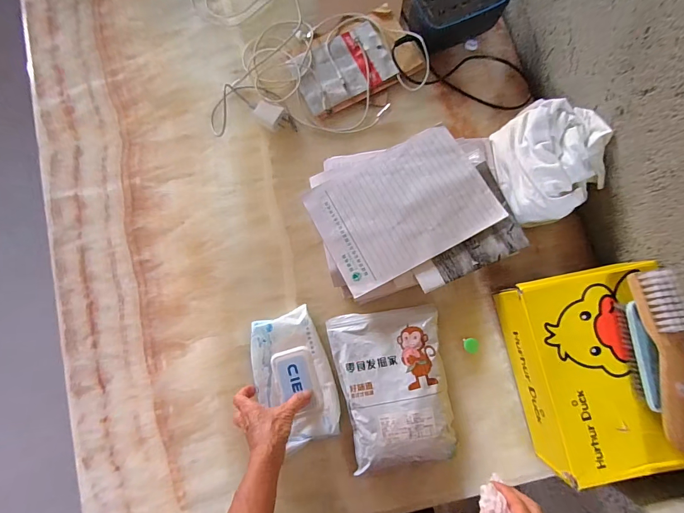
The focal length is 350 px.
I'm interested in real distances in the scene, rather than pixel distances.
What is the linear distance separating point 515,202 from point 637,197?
0.485 feet

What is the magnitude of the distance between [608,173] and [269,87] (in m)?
0.56

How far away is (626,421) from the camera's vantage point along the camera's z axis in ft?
1.45

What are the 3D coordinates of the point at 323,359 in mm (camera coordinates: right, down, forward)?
(-28, 158, 542)

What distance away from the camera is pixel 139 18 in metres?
0.67

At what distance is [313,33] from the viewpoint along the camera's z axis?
64.0 centimetres

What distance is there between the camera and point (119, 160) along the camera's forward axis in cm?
63.4

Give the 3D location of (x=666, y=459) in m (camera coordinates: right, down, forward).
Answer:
(0.393, 0.246, 0.429)

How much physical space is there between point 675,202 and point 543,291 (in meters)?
0.18

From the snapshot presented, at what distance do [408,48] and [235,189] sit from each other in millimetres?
393

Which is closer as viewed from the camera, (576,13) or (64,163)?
(576,13)

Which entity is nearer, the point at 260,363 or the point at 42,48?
the point at 260,363

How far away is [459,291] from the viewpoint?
0.57 metres

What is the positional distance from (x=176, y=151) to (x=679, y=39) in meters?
0.70

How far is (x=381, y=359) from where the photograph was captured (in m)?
0.54

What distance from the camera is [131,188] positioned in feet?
2.04

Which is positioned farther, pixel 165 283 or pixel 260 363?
pixel 165 283

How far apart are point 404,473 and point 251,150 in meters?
0.58

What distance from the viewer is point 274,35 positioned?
0.64 meters

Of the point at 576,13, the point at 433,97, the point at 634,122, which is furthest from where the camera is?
the point at 433,97

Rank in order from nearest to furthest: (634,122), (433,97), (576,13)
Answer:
1. (634,122)
2. (576,13)
3. (433,97)

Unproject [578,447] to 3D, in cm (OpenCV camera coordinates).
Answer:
(29.2, 23.6, 43.8)

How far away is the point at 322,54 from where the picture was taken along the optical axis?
632mm
